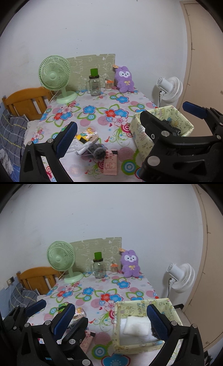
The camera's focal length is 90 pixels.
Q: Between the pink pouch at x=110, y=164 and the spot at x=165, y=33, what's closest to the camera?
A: The pink pouch at x=110, y=164.
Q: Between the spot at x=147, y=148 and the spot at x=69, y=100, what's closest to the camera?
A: The spot at x=147, y=148.
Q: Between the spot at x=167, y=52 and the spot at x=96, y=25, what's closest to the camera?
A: The spot at x=96, y=25.
